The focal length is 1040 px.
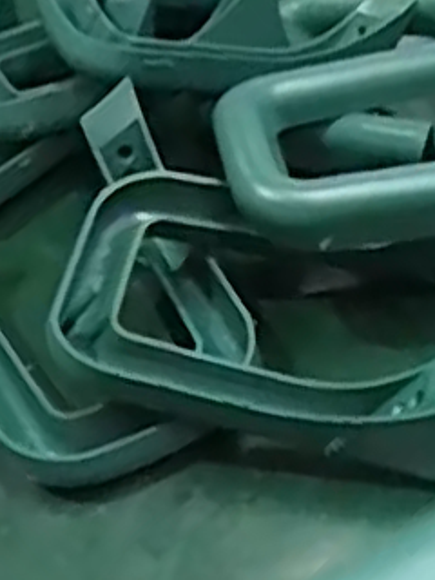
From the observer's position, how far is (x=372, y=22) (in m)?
0.52

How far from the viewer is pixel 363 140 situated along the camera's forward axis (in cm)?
46.3

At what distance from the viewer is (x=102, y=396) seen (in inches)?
15.82

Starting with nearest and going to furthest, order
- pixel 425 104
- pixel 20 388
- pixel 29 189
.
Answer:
pixel 20 388
pixel 425 104
pixel 29 189

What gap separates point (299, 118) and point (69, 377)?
156 millimetres

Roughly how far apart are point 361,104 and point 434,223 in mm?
86

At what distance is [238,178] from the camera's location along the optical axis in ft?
1.37

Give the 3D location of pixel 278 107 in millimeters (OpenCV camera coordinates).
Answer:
(27, -78, 456)

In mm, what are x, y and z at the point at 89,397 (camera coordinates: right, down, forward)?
(-49, 42, 402)

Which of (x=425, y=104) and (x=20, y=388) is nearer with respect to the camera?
(x=20, y=388)

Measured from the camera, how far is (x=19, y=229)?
518 millimetres

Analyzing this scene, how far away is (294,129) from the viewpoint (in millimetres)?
465

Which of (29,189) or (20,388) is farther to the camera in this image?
(29,189)

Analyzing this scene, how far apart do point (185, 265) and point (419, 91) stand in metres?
0.13

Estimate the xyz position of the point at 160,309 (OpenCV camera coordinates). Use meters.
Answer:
(-0.025, 0.009, 0.461)

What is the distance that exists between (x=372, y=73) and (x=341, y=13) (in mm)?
84

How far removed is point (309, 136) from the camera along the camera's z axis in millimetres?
468

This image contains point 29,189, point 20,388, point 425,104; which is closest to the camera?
point 20,388

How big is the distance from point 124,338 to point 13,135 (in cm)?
15.5

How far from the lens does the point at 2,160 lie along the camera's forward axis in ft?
1.68

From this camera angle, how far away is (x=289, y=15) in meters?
0.55

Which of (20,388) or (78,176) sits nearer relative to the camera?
(20,388)

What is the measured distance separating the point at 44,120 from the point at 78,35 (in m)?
0.04
